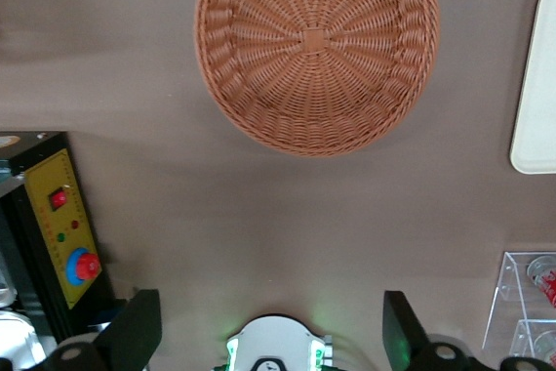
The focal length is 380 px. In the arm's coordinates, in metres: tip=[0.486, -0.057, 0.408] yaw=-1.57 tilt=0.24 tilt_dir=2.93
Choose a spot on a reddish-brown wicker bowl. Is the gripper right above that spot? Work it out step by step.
Reddish-brown wicker bowl: pixel (316, 27)
Spot straight below the gripper: (307, 102)
Gap right in the picture ≈ 0.012 m
Gap up in the picture ≈ 0.098 m
Picture right, in the arm's axes = (cos(yaw), sin(yaw)) = (cos(-1.57), sin(-1.57)) = (0.001, -1.000)
Picture up, in the arm's axes = (-sin(yaw), cos(yaw)) = (1.000, 0.001)
Move = gap right · picture right + gap up · picture up = 0.012 · (0.001, -1.000) + 0.098 · (1.000, 0.001) = (0.098, -0.012) m
New position = tip + move = (0.486, -0.057) + (0.098, -0.012) = (0.584, -0.069) m
Length of the move = √(0.098² + (-0.012)²) = 0.099 m
Lined up (within 0.02 m)? 0.099 ≥ 0.02, so no
